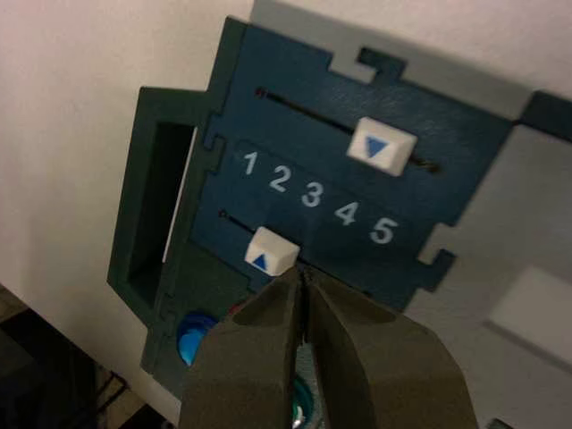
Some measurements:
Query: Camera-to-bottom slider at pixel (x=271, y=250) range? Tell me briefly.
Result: Approximately 14.7 cm.
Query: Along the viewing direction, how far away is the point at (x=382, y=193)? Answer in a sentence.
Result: That's 13.6 cm.
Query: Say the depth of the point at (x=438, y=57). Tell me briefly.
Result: 11.9 cm.
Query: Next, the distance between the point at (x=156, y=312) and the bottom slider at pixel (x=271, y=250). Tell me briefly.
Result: ~9.5 cm
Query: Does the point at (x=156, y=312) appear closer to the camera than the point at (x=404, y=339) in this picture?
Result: no
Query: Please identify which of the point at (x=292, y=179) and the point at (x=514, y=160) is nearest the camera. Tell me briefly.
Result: Looks like the point at (x=514, y=160).
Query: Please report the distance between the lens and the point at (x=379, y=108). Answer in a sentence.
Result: The camera is 12.9 cm from the point at (x=379, y=108).
